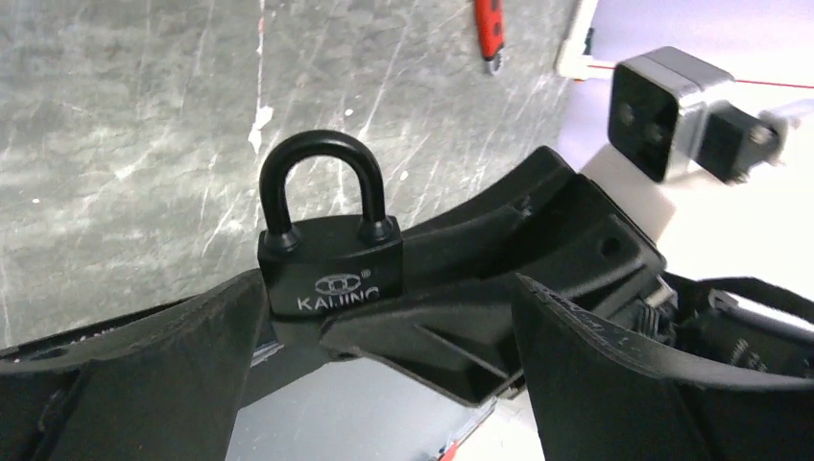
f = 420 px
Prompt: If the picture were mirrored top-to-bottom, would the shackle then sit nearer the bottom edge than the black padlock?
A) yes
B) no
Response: A)

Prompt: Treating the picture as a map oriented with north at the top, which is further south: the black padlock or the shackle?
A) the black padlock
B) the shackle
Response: A)

